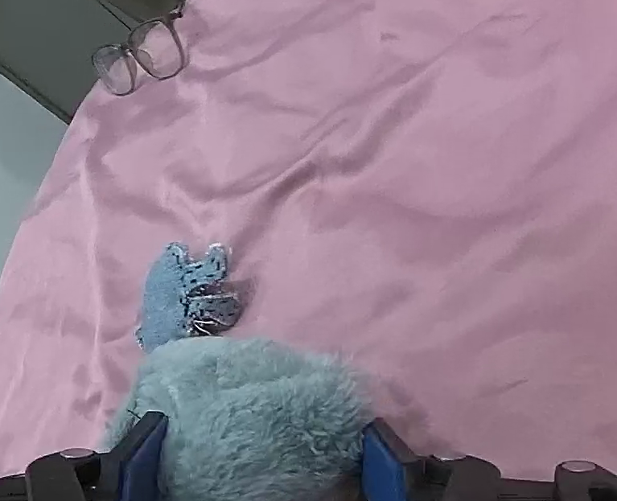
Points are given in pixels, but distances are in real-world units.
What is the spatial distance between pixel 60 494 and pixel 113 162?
374 millimetres

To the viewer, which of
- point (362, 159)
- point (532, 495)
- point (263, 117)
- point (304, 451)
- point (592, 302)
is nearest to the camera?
point (532, 495)

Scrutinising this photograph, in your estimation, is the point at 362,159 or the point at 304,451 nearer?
the point at 304,451

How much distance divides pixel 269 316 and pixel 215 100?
0.578 ft

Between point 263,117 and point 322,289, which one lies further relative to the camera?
point 263,117

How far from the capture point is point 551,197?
0.578 ft

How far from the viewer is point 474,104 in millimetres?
224

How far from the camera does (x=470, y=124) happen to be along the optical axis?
0.22 m

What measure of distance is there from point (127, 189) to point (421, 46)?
22.0cm

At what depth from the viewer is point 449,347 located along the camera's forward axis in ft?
0.56

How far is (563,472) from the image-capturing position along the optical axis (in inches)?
3.46

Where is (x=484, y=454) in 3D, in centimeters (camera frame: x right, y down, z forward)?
(4.6, 5.2, 14.4)

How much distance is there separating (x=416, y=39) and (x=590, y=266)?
0.16m

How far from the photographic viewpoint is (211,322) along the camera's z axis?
0.854 feet

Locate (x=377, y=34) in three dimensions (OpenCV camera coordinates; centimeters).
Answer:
(3.7, -11.1, 29.4)

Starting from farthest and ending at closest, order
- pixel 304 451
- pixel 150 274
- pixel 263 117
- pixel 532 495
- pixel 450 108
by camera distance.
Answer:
pixel 263 117 → pixel 150 274 → pixel 450 108 → pixel 304 451 → pixel 532 495

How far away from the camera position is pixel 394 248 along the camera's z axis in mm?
213

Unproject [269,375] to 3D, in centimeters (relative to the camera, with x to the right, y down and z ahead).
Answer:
(-0.9, 2.9, 13.7)

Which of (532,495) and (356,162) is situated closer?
(532,495)

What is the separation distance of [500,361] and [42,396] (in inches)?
11.14

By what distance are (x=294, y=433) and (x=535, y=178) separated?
0.382 ft

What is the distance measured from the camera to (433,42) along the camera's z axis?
10.35 inches

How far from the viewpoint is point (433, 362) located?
0.567 ft
